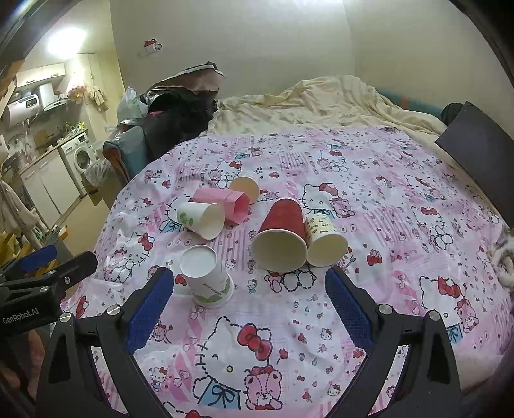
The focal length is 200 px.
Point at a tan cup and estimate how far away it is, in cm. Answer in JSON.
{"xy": [246, 190], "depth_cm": 43.8}
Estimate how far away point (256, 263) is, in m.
0.324
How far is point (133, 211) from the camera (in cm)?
47.4
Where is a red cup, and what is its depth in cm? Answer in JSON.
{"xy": [283, 238], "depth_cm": 27.3}
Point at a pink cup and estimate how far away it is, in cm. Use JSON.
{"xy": [225, 206], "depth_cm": 39.1}
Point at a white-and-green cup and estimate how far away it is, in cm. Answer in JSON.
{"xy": [207, 277], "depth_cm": 23.1}
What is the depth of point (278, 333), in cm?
22.4
